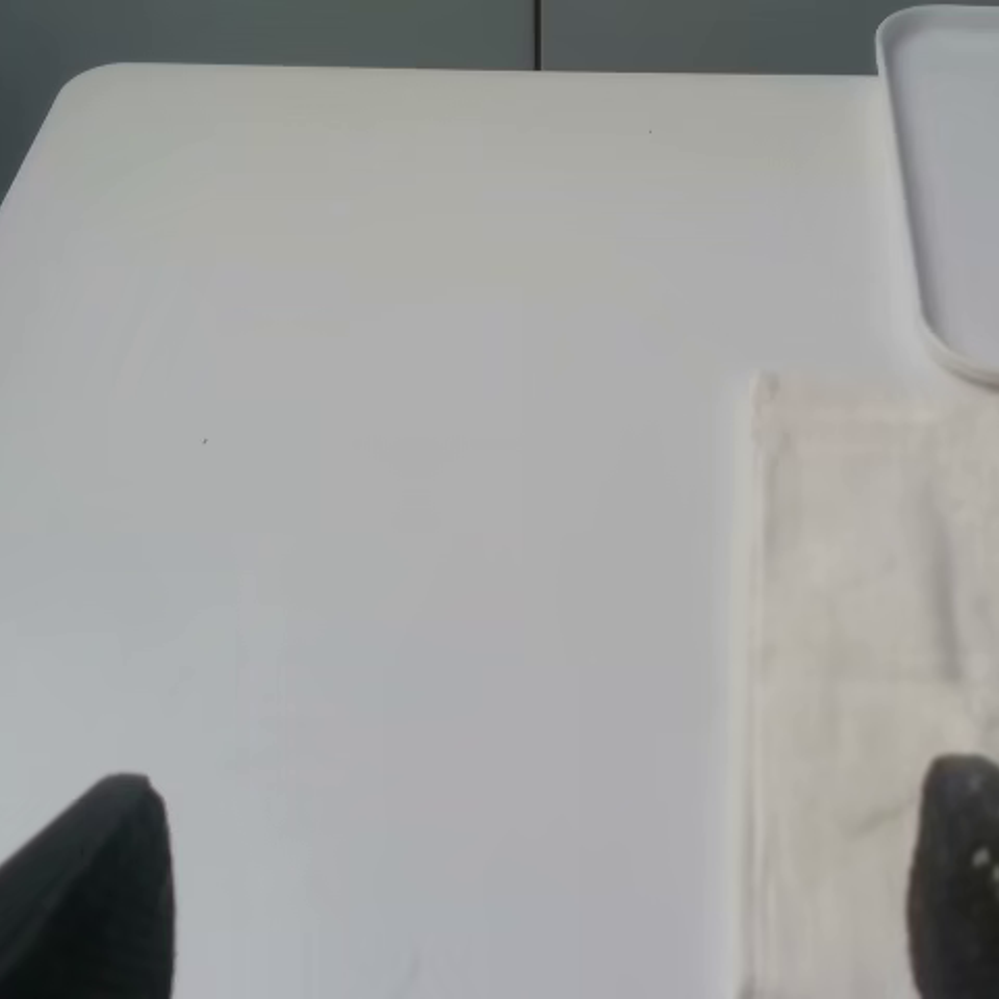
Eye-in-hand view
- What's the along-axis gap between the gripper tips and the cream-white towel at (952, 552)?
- 0.316 meters.
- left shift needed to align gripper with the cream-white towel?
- Nope.
